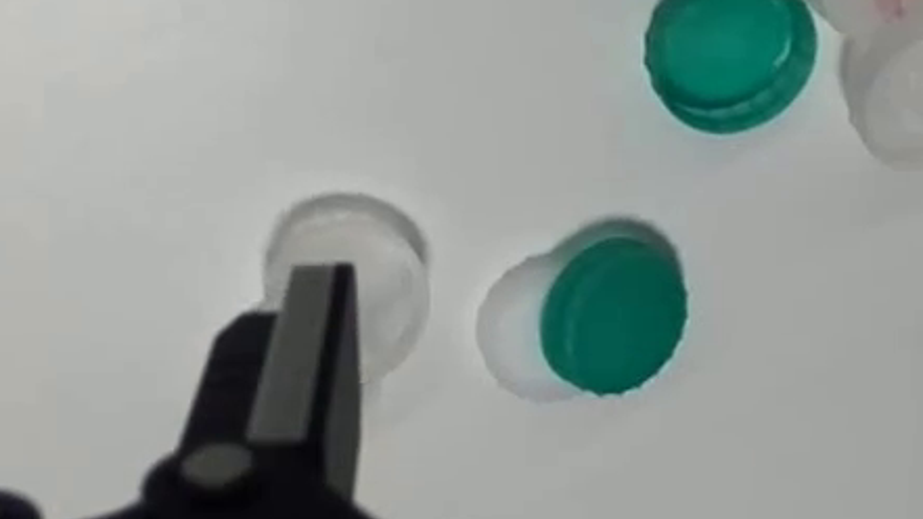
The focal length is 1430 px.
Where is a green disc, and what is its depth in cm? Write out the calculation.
Location: (618, 298)
Edge pixels: (578, 387), (651, 241)
Span in pixels = sqrt((651 - 578)^2 + (387 - 241)^2) = 163 px
Physical span ≈ 4.2 cm
Distance from the camera = focal length * physical span / span in pixels = 1430 * 4.2 / 163 = 36.8 cm
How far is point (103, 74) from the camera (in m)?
0.324
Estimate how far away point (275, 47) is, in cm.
32.8
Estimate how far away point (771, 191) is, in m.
0.372
